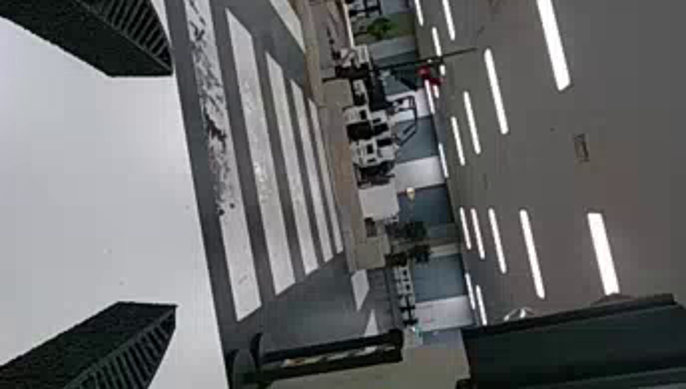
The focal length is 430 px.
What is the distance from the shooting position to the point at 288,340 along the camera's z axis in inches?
129.27

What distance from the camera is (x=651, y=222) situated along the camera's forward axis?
10.038 ft

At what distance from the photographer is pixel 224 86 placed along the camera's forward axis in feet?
9.726

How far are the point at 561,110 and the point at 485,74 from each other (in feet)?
9.487

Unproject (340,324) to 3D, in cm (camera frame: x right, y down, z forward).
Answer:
(-3.9, 154.4, 518.0)

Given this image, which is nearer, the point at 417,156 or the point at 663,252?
the point at 663,252

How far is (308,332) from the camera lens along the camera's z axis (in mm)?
3842

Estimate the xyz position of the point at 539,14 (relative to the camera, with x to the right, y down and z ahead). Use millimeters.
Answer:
(1953, -1790, 4300)

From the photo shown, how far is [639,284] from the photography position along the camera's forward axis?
3.395 m

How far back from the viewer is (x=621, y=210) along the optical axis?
345.5 centimetres

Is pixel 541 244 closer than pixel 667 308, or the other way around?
pixel 667 308

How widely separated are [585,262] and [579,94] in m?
1.698

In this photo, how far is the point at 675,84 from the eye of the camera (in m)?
2.522

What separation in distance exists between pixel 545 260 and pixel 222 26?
4870 millimetres

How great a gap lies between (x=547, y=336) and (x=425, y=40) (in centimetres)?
1253.0

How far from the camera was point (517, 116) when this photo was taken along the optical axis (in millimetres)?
5700

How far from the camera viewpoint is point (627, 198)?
332.9cm

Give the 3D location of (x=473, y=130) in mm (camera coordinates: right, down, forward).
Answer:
(2613, -1283, 8719)

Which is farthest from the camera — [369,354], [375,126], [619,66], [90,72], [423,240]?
[423,240]

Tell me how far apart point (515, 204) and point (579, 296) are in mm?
2152

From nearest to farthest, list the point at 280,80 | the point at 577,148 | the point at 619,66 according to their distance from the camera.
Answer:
the point at 619,66, the point at 577,148, the point at 280,80

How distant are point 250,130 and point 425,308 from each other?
13178 mm

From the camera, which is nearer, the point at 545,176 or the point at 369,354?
the point at 369,354
